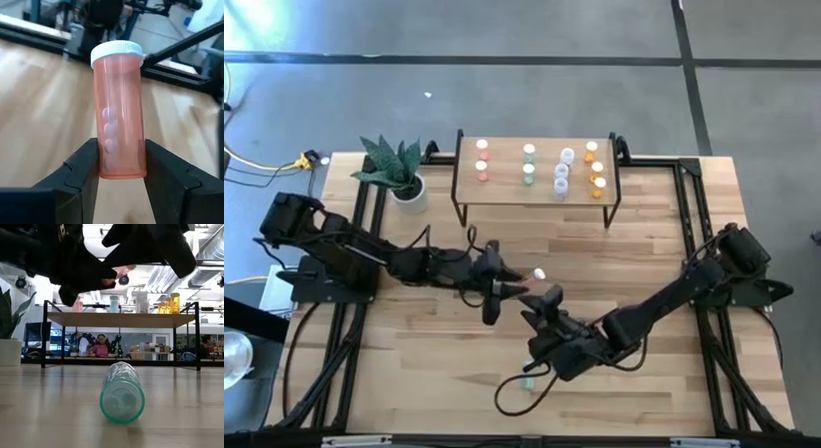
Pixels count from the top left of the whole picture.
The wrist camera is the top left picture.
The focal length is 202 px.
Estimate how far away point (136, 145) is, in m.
0.09
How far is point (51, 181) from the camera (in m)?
0.06
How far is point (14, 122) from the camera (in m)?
0.31
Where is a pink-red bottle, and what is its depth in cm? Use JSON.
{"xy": [118, 112], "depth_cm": 9.5}
